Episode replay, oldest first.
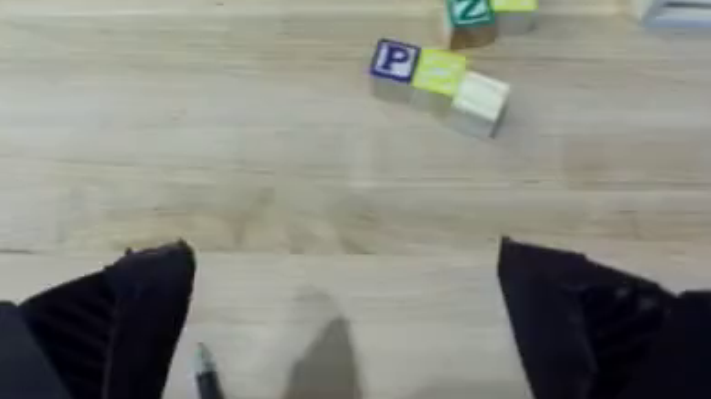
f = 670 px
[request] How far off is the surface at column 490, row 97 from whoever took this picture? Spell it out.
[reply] seventeen inches
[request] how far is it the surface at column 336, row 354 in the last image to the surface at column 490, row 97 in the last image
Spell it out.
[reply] seven inches
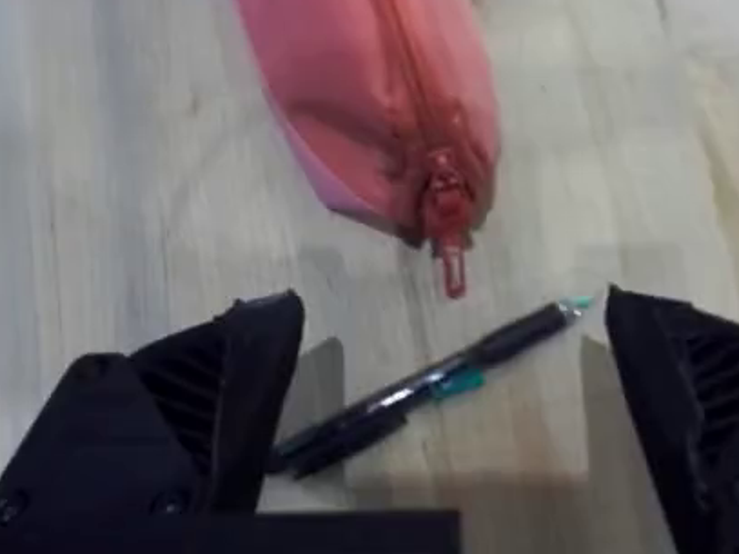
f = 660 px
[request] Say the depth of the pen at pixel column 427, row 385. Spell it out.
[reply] ten inches
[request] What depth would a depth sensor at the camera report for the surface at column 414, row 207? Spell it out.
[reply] nine inches
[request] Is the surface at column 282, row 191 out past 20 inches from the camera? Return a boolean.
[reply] false
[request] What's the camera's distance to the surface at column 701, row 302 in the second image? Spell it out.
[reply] ten inches
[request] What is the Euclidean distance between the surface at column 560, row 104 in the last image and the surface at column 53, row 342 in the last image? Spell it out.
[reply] nine inches
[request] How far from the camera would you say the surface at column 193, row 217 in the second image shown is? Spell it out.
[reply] eleven inches
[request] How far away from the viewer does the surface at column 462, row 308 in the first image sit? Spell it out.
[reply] sixteen inches
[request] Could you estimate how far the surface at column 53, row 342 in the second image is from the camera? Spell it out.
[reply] eleven inches
